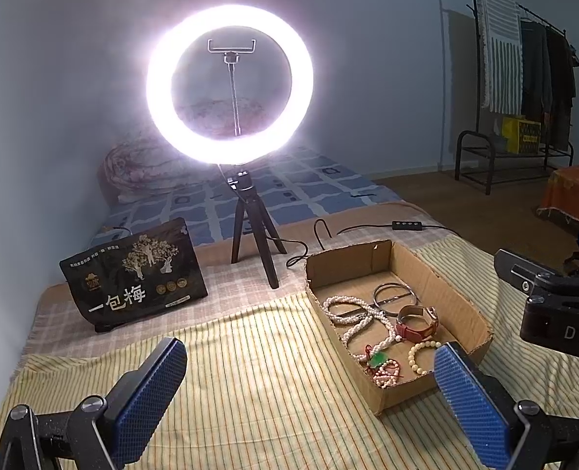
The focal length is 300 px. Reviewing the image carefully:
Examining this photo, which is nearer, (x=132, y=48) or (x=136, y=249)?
(x=136, y=249)

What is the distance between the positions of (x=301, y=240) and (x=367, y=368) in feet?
1.217

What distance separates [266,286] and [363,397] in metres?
0.280

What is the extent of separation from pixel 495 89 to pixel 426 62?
53.1 cm

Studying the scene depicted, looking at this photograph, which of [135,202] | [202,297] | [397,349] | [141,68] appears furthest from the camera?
[141,68]

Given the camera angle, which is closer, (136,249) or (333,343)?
(333,343)

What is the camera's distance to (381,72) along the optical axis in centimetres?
173.5

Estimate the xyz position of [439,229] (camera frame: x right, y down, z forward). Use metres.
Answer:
(0.343, -0.017, 0.636)

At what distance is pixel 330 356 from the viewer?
369mm

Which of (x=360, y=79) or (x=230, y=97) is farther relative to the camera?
(x=360, y=79)

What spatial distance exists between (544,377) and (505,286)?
20.4 cm

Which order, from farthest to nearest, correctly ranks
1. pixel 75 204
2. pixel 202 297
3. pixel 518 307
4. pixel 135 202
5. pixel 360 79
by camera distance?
pixel 360 79
pixel 135 202
pixel 75 204
pixel 202 297
pixel 518 307

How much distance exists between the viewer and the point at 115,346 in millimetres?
413

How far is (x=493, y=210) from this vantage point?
57.71 inches

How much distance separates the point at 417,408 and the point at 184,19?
57.6 cm

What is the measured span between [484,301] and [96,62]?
5.445ft

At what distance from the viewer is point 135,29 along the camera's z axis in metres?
1.148

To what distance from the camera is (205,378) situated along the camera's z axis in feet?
1.171

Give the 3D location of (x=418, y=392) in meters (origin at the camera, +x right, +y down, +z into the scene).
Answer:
(0.138, 0.169, 0.270)

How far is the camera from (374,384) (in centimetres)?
25.6

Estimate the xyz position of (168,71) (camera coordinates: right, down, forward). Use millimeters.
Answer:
(-178, -240, 367)

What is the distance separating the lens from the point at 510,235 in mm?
1224

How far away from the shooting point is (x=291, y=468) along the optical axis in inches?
9.36
